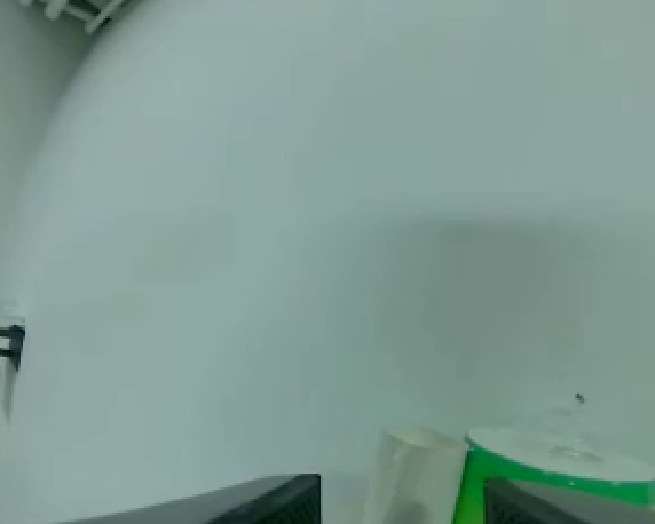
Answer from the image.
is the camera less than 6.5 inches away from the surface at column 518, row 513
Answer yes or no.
yes
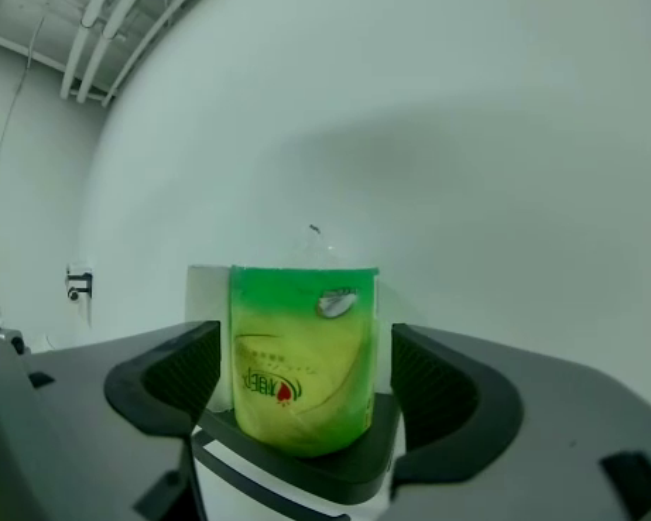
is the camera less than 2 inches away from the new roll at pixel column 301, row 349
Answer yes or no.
no
